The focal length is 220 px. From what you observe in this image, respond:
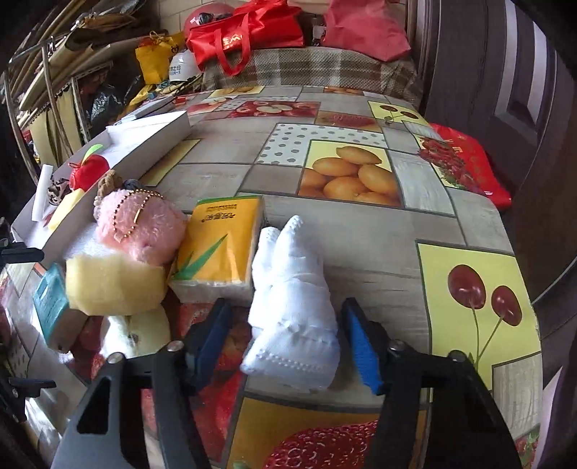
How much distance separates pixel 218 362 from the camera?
0.106 m

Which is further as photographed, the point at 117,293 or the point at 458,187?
the point at 458,187

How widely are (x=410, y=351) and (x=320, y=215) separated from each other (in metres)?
0.128

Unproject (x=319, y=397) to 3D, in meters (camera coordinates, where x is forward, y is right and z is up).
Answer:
(0.093, 0.017, -0.077)

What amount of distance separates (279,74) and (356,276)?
719mm

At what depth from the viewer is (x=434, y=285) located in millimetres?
129

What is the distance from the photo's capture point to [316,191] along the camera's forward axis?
198mm

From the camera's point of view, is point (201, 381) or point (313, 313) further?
point (313, 313)

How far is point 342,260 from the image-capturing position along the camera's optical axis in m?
0.148

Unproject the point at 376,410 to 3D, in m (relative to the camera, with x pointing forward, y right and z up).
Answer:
(0.084, 0.047, -0.086)

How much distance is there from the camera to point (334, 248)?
0.508ft

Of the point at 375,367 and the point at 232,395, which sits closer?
the point at 375,367

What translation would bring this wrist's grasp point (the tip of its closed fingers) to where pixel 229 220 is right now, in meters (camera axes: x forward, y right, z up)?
(0.006, -0.036, 0.051)

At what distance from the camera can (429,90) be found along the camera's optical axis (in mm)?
453

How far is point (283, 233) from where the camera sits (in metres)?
0.120

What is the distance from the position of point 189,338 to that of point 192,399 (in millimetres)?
50

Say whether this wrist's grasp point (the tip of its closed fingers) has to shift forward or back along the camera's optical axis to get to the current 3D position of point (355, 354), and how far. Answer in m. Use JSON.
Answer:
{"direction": "back", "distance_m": 0.040}

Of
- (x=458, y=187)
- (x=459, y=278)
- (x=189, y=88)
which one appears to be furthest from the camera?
(x=189, y=88)

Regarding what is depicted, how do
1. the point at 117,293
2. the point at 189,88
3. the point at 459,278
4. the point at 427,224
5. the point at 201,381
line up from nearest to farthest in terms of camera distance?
the point at 201,381, the point at 117,293, the point at 459,278, the point at 427,224, the point at 189,88

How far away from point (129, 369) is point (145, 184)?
9.20 inches

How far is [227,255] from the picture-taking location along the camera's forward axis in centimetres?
11.8

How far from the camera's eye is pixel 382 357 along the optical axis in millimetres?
68

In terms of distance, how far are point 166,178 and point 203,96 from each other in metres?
0.460

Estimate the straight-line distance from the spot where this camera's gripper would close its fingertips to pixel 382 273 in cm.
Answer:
6.7

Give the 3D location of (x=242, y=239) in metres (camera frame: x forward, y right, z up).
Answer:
(0.125, -0.025, 0.003)

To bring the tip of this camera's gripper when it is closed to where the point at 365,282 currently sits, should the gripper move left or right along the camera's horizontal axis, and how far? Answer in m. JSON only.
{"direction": "right", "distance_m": 0.050}

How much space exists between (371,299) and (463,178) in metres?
0.223
